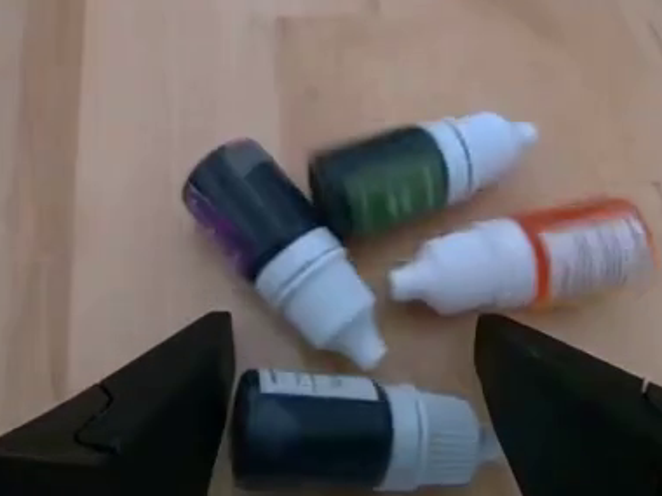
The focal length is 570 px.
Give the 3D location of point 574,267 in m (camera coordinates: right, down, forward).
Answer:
(0.046, 0.004, 0.109)

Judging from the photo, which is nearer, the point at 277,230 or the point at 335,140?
the point at 277,230

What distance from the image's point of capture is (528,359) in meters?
0.087

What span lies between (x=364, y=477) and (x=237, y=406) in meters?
0.024

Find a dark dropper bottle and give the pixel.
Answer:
[352, 434]

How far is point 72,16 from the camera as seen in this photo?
0.438ft

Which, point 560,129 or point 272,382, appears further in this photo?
point 560,129

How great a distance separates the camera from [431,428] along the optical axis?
0.095m

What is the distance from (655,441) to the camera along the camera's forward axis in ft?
0.203

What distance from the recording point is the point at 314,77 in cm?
13.5

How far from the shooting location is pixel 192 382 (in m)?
0.081

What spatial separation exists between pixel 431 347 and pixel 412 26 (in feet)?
0.267

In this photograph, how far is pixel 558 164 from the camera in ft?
0.441

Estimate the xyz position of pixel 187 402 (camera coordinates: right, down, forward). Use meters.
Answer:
(-0.021, 0.022, 0.080)

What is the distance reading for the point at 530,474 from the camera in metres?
0.088

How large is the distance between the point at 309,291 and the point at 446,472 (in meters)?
0.039

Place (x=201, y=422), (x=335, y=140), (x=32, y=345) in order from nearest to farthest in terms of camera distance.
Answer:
1. (x=201, y=422)
2. (x=32, y=345)
3. (x=335, y=140)
